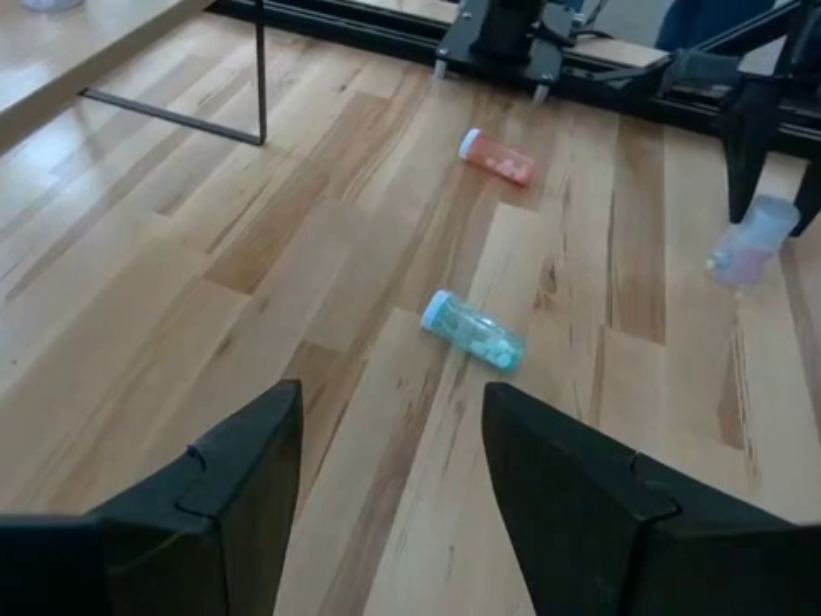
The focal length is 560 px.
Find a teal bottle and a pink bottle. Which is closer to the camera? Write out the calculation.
Teal bottle: pixel (474, 331), depth ≈ 33.6 cm
Pink bottle: pixel (498, 161), depth ≈ 46.7 cm
Depths: 33.6 < 46.7
Closer to the camera: teal bottle
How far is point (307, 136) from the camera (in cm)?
48.6
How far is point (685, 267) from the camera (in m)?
0.412
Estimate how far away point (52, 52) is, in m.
0.261
